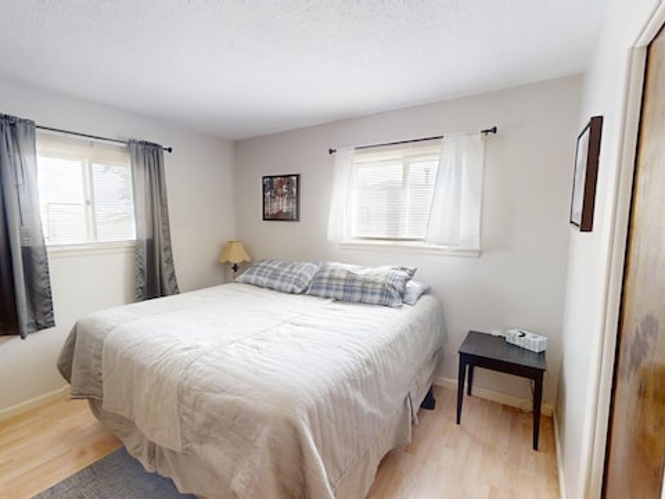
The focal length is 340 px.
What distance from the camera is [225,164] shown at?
3801 millimetres

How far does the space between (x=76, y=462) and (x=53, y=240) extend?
1.56 m

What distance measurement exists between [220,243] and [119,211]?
3.87 ft

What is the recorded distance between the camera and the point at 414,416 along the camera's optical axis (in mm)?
2171

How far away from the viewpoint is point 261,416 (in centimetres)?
119

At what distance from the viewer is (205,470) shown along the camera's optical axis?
4.50 feet

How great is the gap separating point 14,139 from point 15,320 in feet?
4.05

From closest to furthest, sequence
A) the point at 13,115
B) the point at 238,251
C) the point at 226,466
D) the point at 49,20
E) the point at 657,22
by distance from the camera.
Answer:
the point at 657,22 < the point at 226,466 < the point at 49,20 < the point at 13,115 < the point at 238,251

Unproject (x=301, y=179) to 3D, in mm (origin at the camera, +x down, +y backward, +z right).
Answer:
(-713, -3443, -335)

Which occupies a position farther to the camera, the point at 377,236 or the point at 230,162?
the point at 230,162

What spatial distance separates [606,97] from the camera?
146 centimetres

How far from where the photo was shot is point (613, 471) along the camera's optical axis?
1.15m

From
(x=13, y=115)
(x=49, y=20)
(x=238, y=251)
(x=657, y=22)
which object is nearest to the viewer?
(x=657, y=22)

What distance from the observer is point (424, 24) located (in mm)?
1665

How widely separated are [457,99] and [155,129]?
2609mm

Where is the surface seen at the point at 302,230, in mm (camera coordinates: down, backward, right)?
(-193, -3491, -325)

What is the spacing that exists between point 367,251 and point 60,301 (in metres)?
2.52

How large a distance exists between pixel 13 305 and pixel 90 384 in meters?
0.89

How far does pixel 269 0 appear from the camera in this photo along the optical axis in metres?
1.44

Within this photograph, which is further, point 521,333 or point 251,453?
point 521,333

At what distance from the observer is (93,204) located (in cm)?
263

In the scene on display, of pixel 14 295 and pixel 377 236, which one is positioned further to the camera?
pixel 377 236

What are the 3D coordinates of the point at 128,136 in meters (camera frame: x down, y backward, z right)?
(-0.98, -2.80, -1.78)
